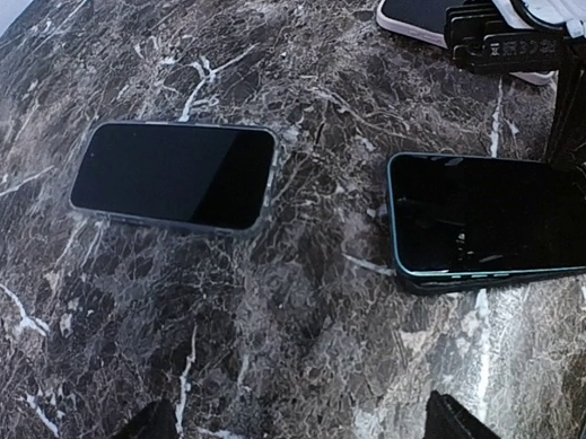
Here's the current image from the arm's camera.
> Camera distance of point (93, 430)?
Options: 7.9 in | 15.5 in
7.9 in
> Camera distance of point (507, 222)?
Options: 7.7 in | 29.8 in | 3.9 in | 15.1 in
7.7 in
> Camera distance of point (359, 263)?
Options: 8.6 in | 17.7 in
8.6 in
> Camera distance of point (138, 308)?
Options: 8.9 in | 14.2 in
8.9 in
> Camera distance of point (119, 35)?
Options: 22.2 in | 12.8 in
12.8 in
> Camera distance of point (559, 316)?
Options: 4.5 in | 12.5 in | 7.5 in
7.5 in
